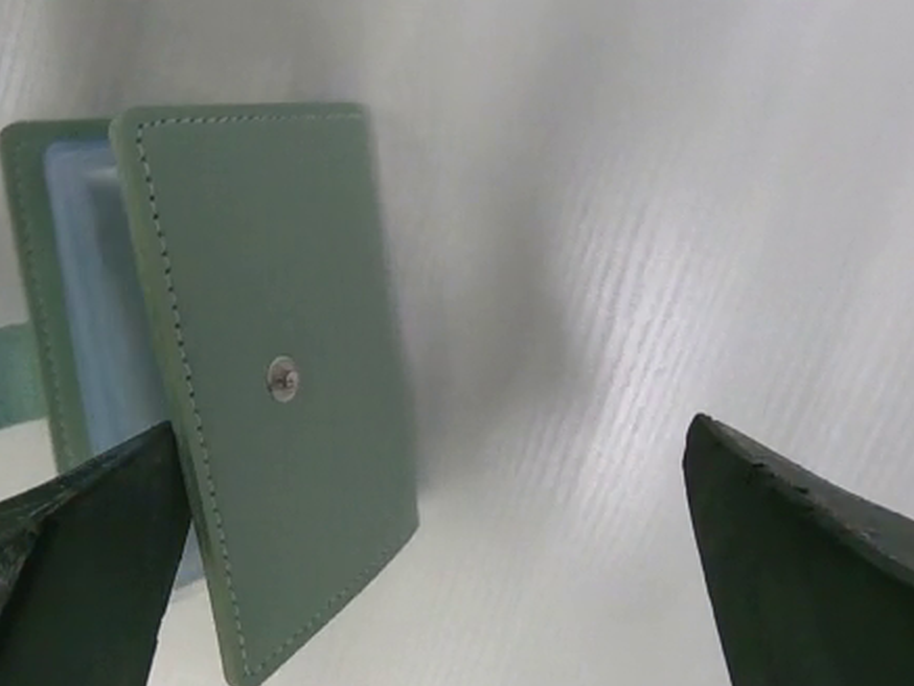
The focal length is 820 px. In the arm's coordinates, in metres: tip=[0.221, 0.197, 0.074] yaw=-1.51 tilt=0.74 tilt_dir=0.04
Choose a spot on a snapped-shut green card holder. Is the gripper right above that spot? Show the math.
Snapped-shut green card holder: pixel (203, 268)
Where the gripper would land: (440, 372)
Gap right in the picture ≈ -0.038 m
Gap up in the picture ≈ 0.031 m
Picture right, in the arm's axes = (cos(yaw), sin(yaw)) = (cos(-1.51), sin(-1.51)) = (0.061, -0.998)
Picture up, in the arm's axes = (-sin(yaw), cos(yaw)) = (0.998, 0.061)
Move = gap right · picture right + gap up · picture up = -0.038 · (0.061, -0.998) + 0.031 · (0.998, 0.061) = (0.029, 0.040) m
Target = tip + move = (0.221, 0.197) + (0.029, 0.040) = (0.250, 0.237) m
Distance to move = √(0.029² + 0.040²) = 0.049 m
Lined up (within 0.02 m)? 0.049 ≥ 0.02, so no
